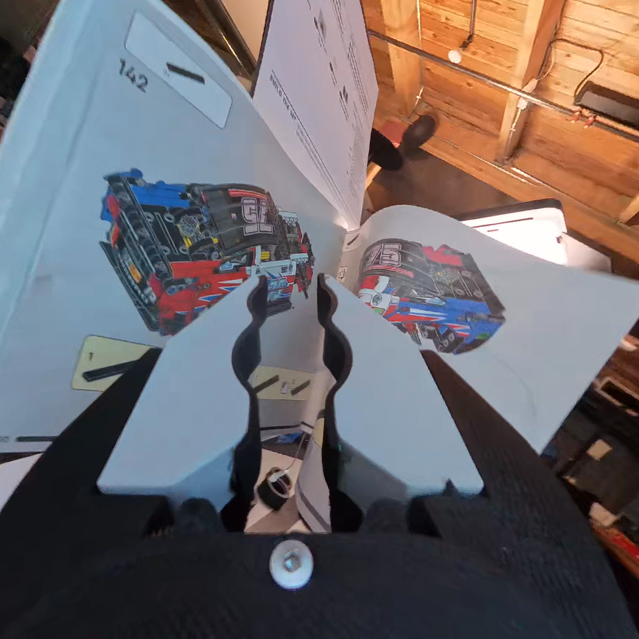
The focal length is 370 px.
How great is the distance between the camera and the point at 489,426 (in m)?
0.078

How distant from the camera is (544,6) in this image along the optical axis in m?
2.357

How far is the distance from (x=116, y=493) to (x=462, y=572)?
0.179 ft

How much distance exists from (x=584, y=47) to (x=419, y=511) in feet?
12.412

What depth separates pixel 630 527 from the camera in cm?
517.8

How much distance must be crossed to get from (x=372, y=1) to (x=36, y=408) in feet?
14.839

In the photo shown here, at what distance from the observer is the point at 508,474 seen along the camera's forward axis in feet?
0.227

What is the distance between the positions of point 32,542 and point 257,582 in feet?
0.117

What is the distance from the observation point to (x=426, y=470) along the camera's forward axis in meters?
0.069

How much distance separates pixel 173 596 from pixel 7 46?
4.355m

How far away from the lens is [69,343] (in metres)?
0.142

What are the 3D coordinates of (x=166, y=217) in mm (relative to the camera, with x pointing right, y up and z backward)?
(-73, 48, -168)

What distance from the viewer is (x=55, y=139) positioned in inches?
5.12

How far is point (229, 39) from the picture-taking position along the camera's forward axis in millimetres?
4177

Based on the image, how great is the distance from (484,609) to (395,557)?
0.011 m

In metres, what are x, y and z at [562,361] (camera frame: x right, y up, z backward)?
(0.167, -0.029, -0.270)

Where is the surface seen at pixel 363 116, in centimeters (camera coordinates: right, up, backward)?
(5.0, 24.4, -44.4)

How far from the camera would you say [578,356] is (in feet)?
0.876
